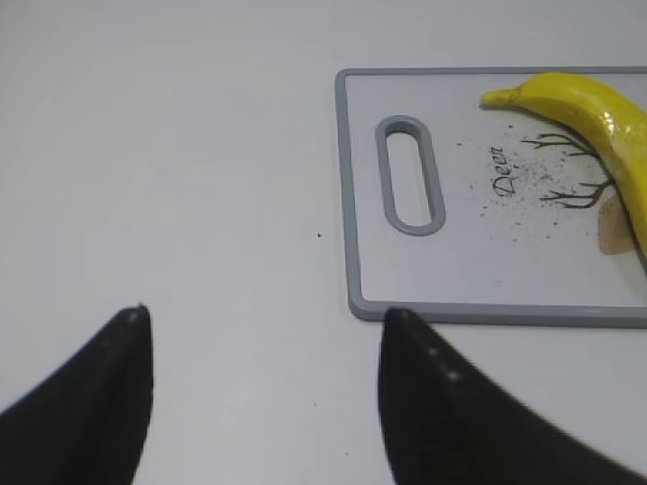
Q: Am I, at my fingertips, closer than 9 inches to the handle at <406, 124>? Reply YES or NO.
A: NO
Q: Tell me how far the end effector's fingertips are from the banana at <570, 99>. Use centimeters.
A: Something like 39.8 centimeters.
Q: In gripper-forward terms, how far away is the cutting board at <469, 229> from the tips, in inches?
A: 10.5 inches or so.
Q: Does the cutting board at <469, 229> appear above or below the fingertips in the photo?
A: In the photo, the cutting board at <469, 229> is above the fingertips.
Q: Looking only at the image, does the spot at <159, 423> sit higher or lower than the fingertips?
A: The spot at <159, 423> is lower in the image.
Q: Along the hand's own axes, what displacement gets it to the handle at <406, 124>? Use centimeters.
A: Measured from the fingertips in the tool frame, the handle at <406, 124> lies 11.1 centimeters to the right, 4.2 centimeters down and 35.3 centimeters forward.
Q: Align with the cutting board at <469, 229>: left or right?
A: Right, I think.
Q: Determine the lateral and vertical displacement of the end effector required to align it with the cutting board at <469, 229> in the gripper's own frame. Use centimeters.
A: The gripper should go 13.7 centimeters to the right and 9.1 centimeters down.
